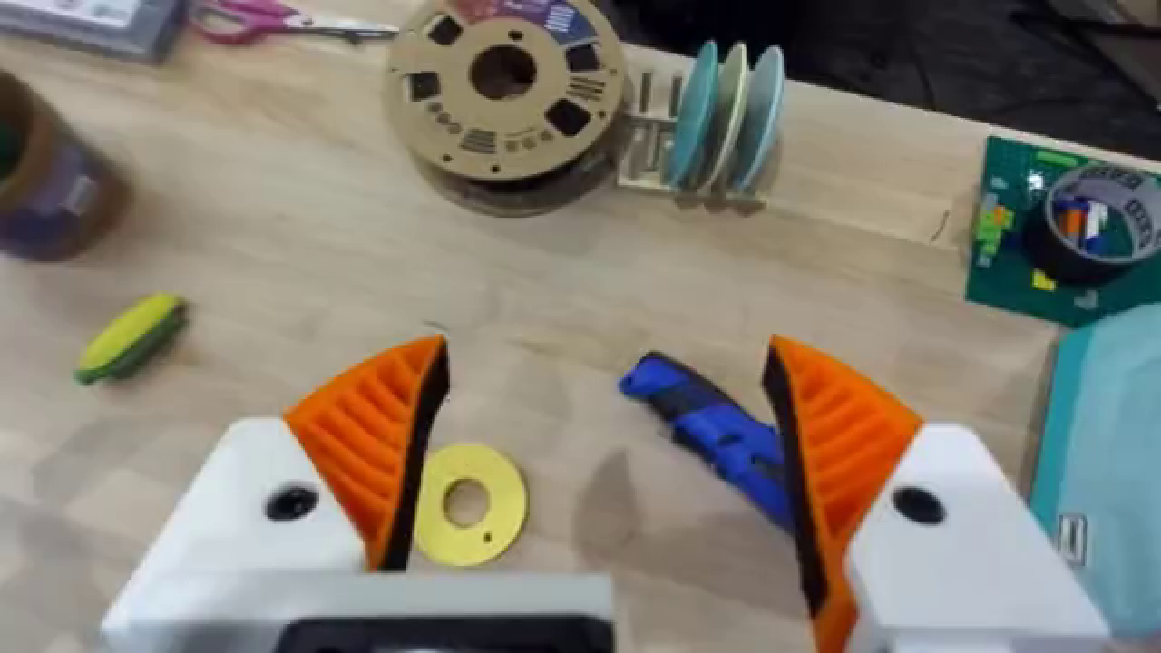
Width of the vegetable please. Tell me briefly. roughly 4.0 cm
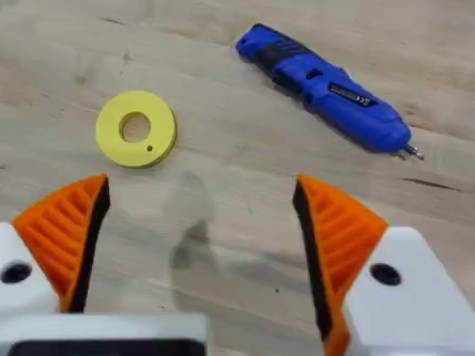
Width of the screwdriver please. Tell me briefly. roughly 5.0 cm
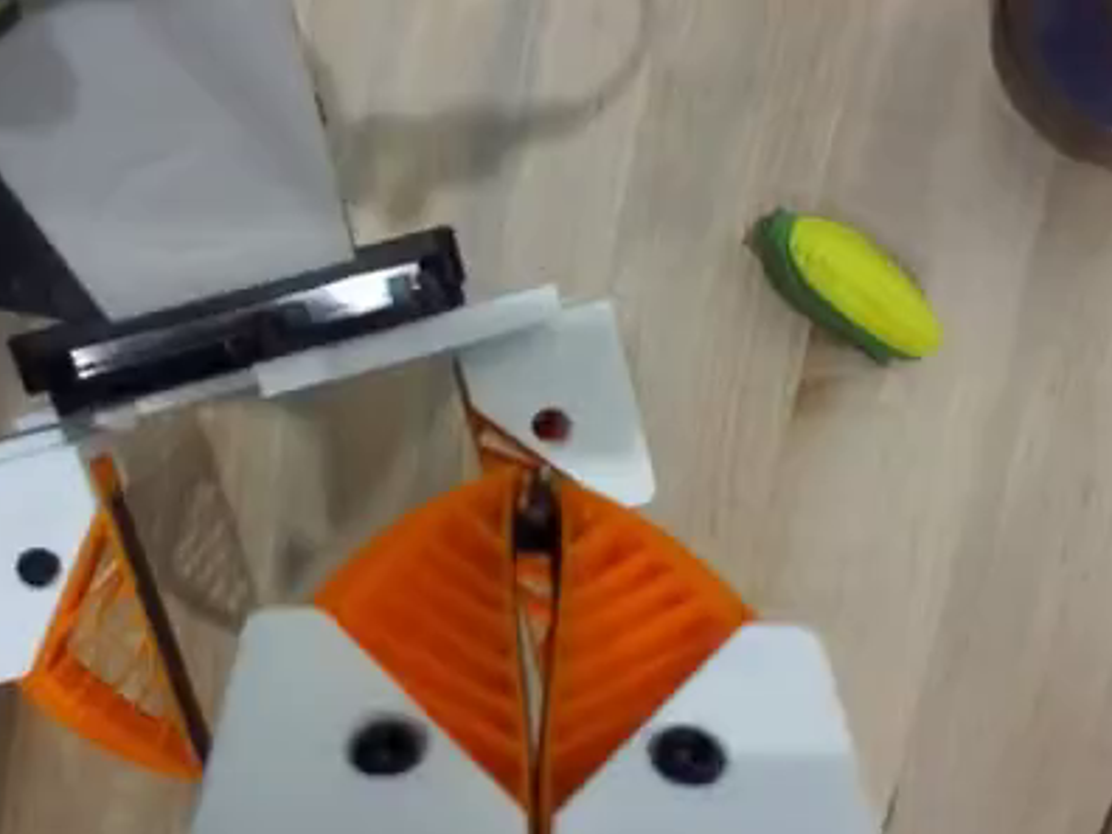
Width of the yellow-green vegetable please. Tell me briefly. roughly 4.0 cm
